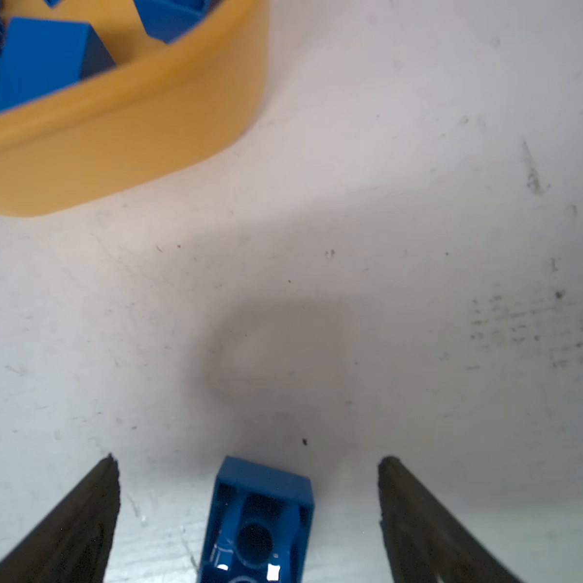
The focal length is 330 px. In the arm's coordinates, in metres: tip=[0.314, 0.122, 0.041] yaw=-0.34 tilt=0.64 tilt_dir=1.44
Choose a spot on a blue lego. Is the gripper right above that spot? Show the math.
Blue lego: at (262, 499)
Spot straight below the gripper: (259, 440)
Offset right in the picture ≈ 0.003 m
Offset up in the picture ≈ -0.013 m
Picture right, in the arm's axes = (cos(yaw), sin(yaw)) = (cos(-0.34), sin(-0.34)) = (0.943, -0.333)
Picture up, in the arm's axes = (-sin(yaw), cos(yaw)) = (0.333, 0.943)
Move = offset right · picture right + offset up · picture up = 0.003 · (0.943, -0.333) + (-0.013) · (0.333, 0.943) = (-0.002, -0.013) m
Goal = tip + move = (0.314, 0.122) + (-0.002, -0.013) = (0.312, 0.109) m
Distance to move = √((-0.002)² + (-0.013)²) = 0.013 m
Lined up (within 0.02 m)? 0.013 < 0.02, so yes
